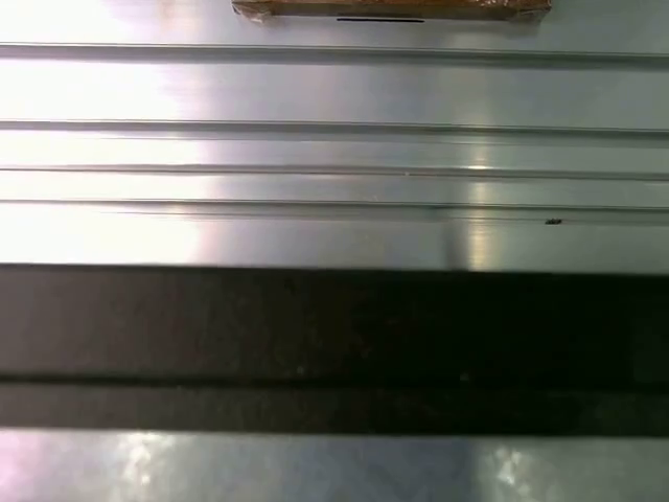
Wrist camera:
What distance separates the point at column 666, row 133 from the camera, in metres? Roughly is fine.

0.21m

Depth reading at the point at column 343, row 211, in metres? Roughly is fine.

0.21m

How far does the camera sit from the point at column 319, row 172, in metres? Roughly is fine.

0.21m

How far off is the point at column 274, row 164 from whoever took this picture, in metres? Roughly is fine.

0.21m

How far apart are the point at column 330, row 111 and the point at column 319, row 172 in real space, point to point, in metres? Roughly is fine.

0.03m

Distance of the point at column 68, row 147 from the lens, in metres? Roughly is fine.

0.21m

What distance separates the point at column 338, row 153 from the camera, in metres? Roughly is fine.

0.21m

